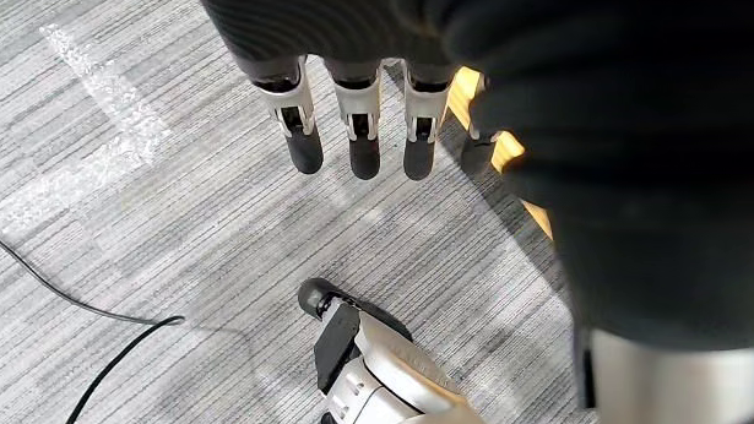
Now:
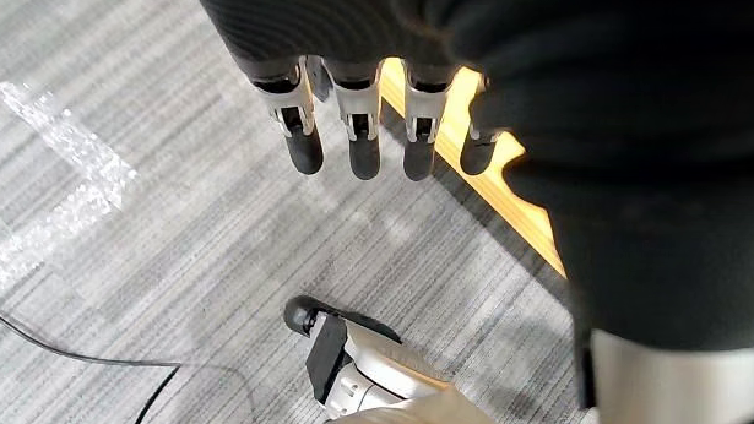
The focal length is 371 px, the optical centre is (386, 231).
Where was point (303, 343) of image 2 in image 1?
[313, 326]
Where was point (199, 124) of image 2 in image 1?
[239, 92]
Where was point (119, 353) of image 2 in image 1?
[130, 310]
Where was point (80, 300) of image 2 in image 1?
[99, 252]
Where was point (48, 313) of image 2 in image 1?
[66, 260]
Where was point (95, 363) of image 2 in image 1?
[105, 316]
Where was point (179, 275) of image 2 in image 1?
[200, 240]
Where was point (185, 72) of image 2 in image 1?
hidden
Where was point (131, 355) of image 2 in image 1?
[142, 314]
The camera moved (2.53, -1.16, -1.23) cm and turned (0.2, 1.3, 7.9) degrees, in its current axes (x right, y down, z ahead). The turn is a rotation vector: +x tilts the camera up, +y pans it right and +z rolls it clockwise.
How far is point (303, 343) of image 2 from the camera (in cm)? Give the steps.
Match in image 1: (313, 326)
Lens distortion: small
With the camera's turn undone = (313, 326) rotated by (-0.2, -1.3, -7.9) degrees = (318, 338)
Disparity in x = 318 - 303 = 15 px
Pixels from centre = 318 - 386 = -68 px
Depth = (focal length × move right - pixels from centre × move ahead) / disparity = (371 × 2.53 - (-68) × (-1.23)) / 15 = (938.63 - 83.64) / 15 = 854.99 / 15 = 57.0 cm
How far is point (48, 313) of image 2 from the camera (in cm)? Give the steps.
Match in image 1: (66, 260)
Lens distortion: small
With the camera's turn undone = (66, 260) rotated by (-0.2, -1.3, -7.9) degrees = (58, 307)
Disparity in x = 58 - 48 = 10 px
Pixels from centre = 58 - 386 = -328 px
Depth = (focal length × move right - pixels from centre × move ahead) / disparity = (371 × 2.53 - (-328) × (-1.23)) / 10 = (938.63 - 403.44) / 10 = 535.19 / 10 = 53.5 cm
